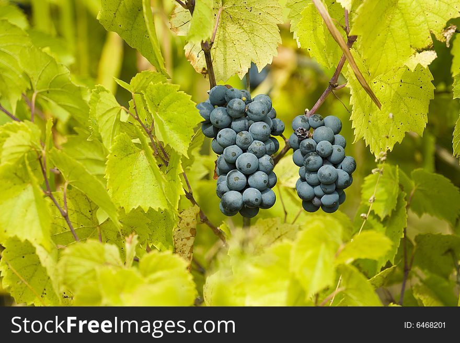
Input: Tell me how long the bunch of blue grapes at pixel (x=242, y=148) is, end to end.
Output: 99 mm
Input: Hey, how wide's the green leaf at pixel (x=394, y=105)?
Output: 82 mm
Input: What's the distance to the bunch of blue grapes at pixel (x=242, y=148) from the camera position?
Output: 528 mm
